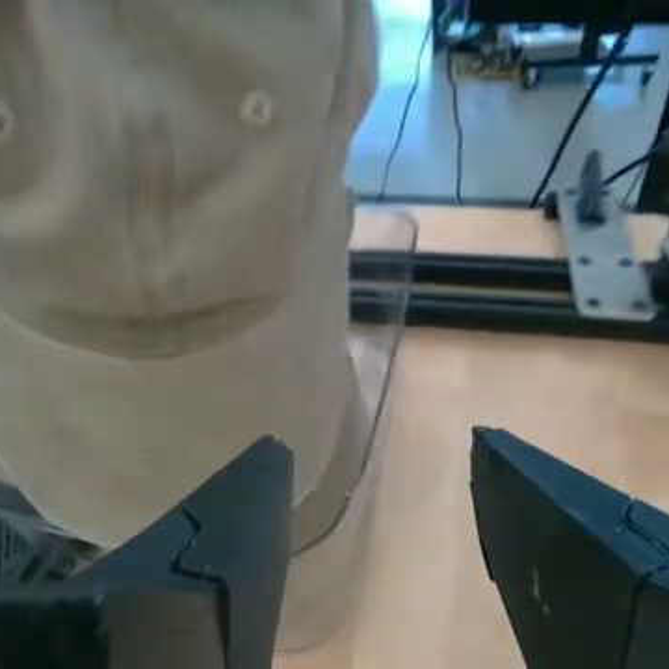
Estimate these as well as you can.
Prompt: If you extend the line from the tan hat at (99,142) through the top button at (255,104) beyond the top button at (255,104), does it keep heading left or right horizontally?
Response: right

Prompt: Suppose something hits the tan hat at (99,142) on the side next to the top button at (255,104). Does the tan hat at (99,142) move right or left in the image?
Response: left

